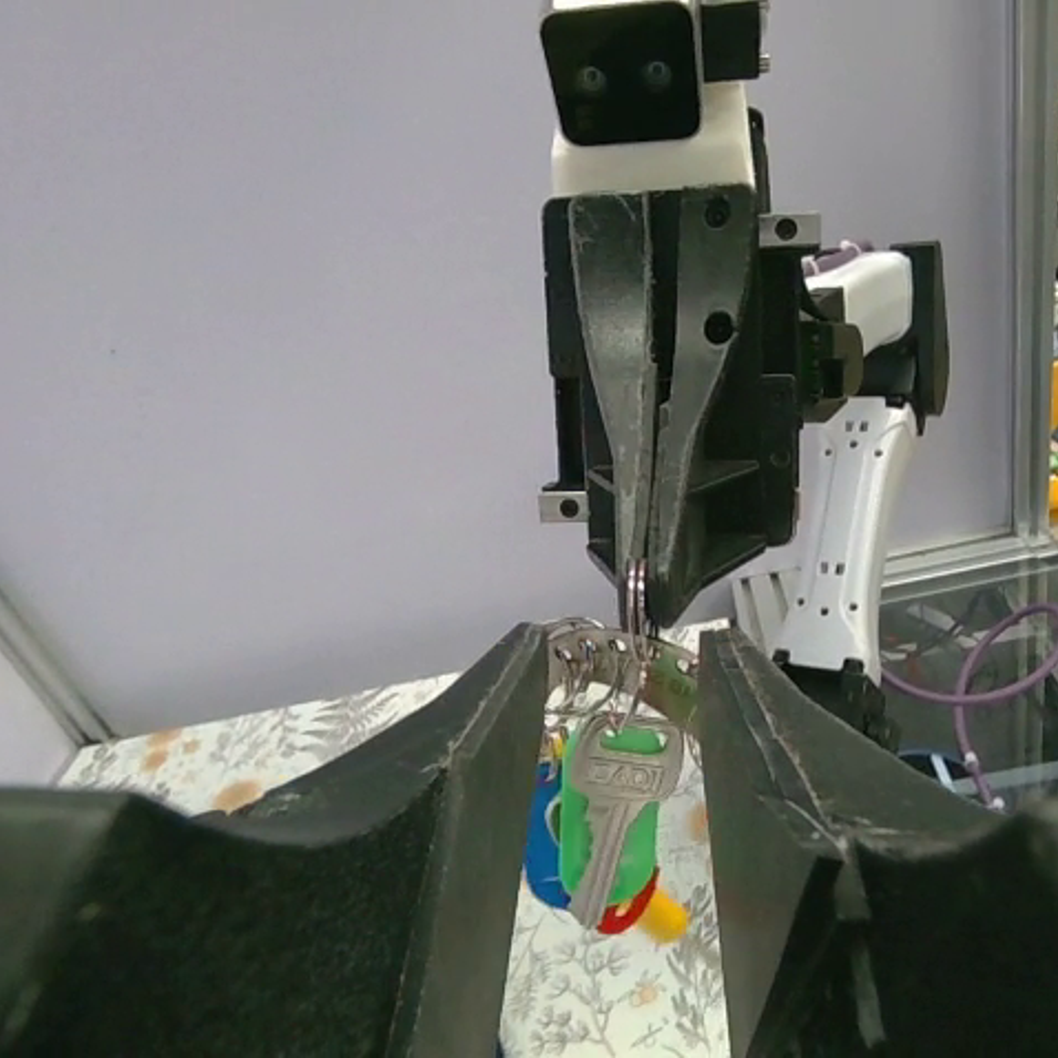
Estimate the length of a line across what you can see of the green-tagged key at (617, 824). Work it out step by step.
Physical size ≈ 1.9 cm
Edges: (562, 816), (656, 831)
Size in pixels = sqrt((656 - 562)^2 + (831 - 816)^2) = 95 px
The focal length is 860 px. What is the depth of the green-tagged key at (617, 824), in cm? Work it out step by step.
Distance = focal length * physical size / size in pixels = 860 * 1.9 / 95 = 17.2 cm
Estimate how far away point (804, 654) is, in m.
0.54
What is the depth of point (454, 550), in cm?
85.8
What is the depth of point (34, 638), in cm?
89.4
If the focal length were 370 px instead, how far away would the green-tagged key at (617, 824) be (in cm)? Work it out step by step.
Distance = focal length * physical size / size in pixels = 370 * 1.9 / 95 = 7.4 cm
